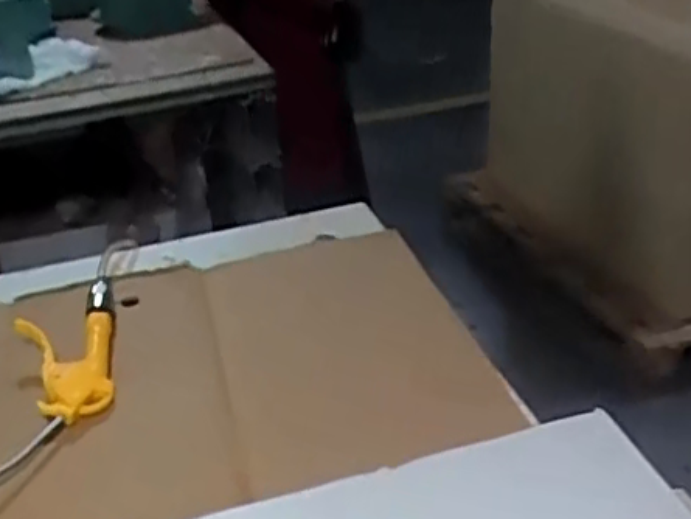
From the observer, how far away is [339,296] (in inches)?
35.26

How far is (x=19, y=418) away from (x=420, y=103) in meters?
2.09

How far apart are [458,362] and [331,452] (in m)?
0.22

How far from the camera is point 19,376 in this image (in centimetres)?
74.8

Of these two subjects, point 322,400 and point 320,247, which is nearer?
point 320,247

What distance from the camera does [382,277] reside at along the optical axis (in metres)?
0.87

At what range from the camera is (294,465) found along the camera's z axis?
102.5 cm

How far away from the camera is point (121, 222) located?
1781 mm

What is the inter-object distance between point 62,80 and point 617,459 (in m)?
1.21

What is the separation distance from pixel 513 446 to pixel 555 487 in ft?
0.13

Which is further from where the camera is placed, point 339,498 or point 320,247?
point 320,247

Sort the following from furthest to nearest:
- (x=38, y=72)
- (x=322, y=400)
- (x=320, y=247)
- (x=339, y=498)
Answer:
(x=38, y=72) → (x=322, y=400) → (x=320, y=247) → (x=339, y=498)

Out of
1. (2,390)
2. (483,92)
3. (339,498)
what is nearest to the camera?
(339,498)

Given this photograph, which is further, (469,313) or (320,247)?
(469,313)

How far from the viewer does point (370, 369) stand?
94.7 centimetres

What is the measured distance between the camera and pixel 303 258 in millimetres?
888

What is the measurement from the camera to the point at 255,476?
40.60 inches

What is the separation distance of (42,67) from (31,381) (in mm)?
946

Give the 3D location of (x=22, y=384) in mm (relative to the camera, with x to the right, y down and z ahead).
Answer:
(-283, 110, 745)

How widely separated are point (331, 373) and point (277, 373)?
0.210 feet

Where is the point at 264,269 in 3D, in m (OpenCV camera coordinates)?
(-0.085, 0.011, 0.903)

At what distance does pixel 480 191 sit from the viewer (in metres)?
2.29

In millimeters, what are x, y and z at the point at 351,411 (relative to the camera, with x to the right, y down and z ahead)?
(7, 172, 981)
